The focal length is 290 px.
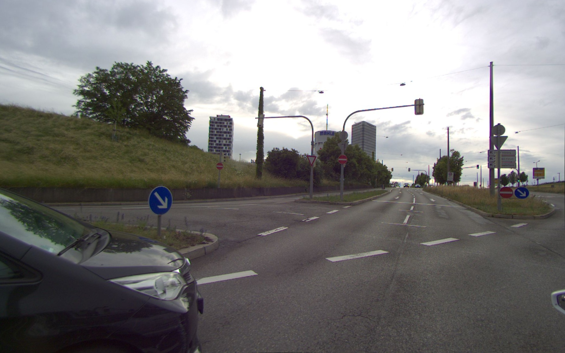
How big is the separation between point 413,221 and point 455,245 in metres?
3.94

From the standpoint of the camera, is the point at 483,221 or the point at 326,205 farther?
the point at 326,205

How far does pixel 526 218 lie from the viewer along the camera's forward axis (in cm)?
1262

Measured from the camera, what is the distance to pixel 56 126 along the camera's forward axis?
26.1m

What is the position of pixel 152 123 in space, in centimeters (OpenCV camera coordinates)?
(-1642, -658, 3600)

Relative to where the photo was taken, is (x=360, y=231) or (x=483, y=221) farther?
(x=483, y=221)

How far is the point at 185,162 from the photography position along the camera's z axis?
29.0 metres

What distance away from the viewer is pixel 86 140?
25.7 m

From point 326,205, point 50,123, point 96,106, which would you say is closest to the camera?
point 326,205

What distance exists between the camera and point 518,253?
6.41m

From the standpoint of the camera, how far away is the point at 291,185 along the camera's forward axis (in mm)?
35117

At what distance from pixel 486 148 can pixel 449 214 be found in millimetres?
15558

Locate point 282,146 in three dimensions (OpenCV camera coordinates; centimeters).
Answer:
(-32, -405, 3867)

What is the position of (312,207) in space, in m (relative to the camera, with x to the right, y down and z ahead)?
(1.42, 1.41, 14.57)

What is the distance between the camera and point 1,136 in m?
21.5

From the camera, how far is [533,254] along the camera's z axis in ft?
20.9

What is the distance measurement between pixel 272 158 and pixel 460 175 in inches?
1515

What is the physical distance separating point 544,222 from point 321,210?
8.73 meters

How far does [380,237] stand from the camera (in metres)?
7.88

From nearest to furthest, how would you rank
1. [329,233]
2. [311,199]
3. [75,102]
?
[329,233] < [311,199] < [75,102]

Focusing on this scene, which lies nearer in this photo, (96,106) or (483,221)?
(483,221)

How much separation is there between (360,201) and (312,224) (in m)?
10.6

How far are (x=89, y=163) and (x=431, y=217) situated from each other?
74.5 ft
